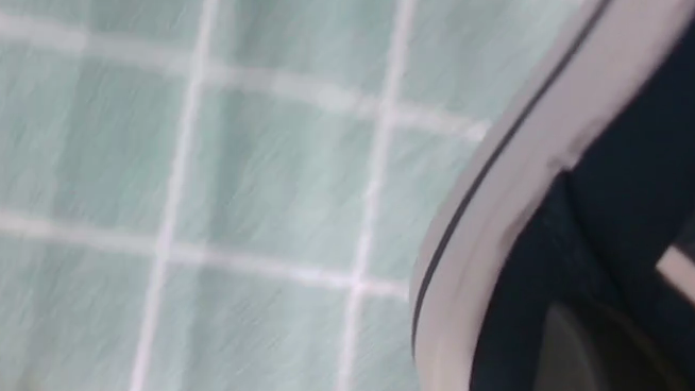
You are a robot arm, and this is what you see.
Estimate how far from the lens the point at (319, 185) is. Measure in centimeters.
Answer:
22.1
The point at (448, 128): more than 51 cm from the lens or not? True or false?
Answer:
False.
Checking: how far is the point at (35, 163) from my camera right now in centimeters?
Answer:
19.9
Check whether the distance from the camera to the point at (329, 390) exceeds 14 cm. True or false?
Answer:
True.
